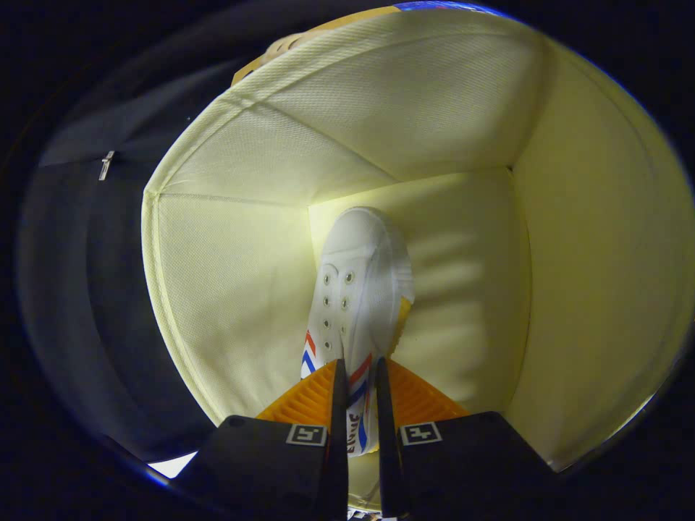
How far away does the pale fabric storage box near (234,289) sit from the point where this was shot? 149 mm.
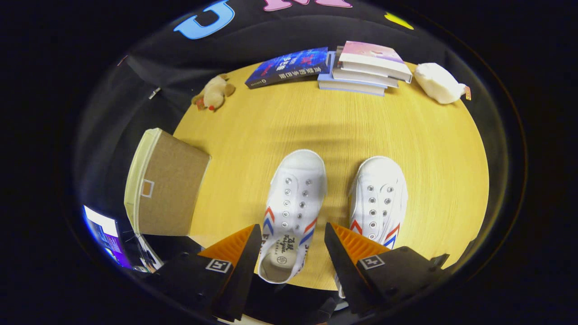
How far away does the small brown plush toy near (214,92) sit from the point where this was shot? 410 mm.
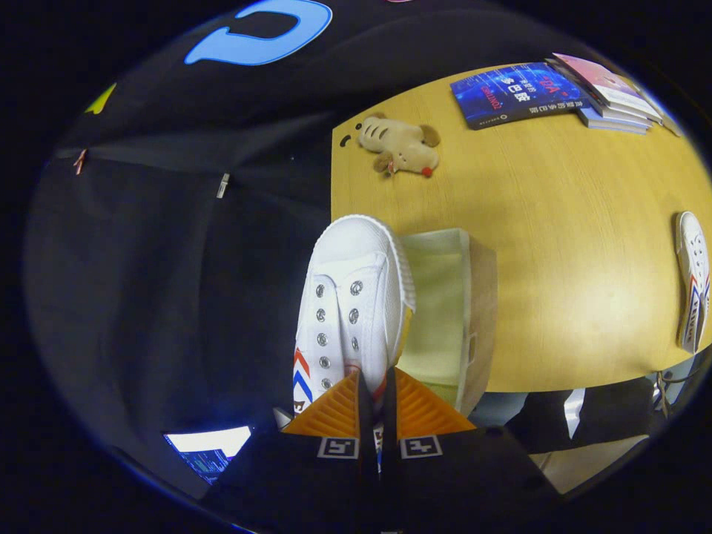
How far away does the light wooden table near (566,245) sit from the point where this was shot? 263 mm.
